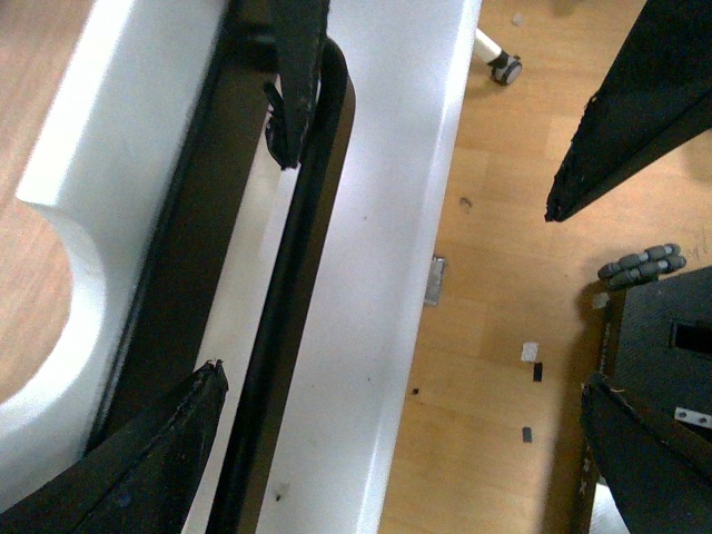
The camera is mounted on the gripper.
the drawer @ [77, 213] depth (from camera): 74 mm.
measured depth of pixel [283, 497]: 255 mm.
depth order the wooden floor @ [500, 335] vs the long black bar handle @ [290, 290] - farther: The wooden floor.
pixel [665, 59] camera depth: 86 mm.
